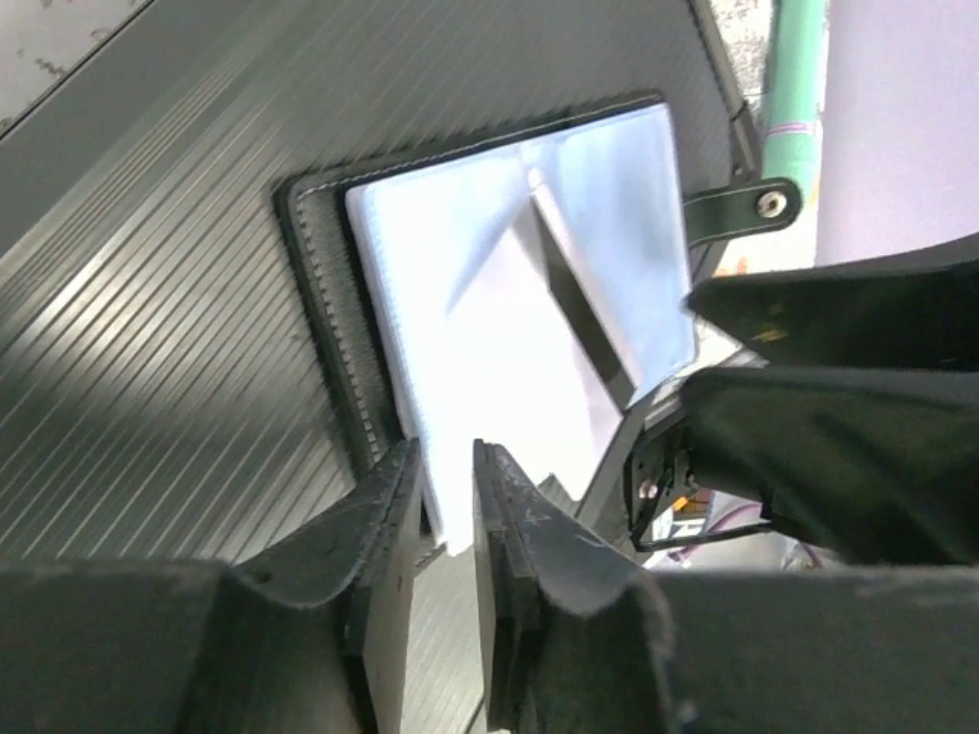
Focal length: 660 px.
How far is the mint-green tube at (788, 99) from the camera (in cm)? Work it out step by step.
Actual span ≈ 4.2 cm
Edges: (767, 98), (819, 101)
Apparent span = √((819 − 767)² + (101 − 98)²) = 52 px
Distance = focal length × actual span ÷ apparent span = 660 × 4.2 ÷ 52 = 53.3 cm
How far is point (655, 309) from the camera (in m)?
0.232
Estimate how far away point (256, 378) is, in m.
0.142
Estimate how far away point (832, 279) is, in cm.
20.5
